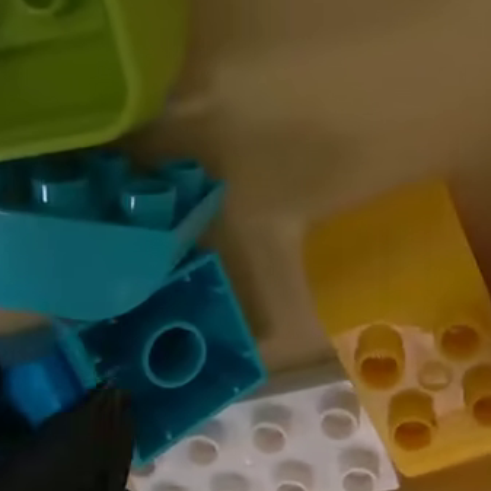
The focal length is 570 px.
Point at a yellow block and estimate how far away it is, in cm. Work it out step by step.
Location: (402, 303)
Edges: (363, 205), (466, 459)
Apparent size = √((466 - 363)² + (459 - 205)²) = 274 px
Physical size ≈ 5.6 cm
Distance = focal length · physical size / apparent size = 570 · 5.6 / 274 = 11.6 cm
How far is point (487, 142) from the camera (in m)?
0.116
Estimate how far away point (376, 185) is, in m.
0.121
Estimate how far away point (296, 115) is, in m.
0.118
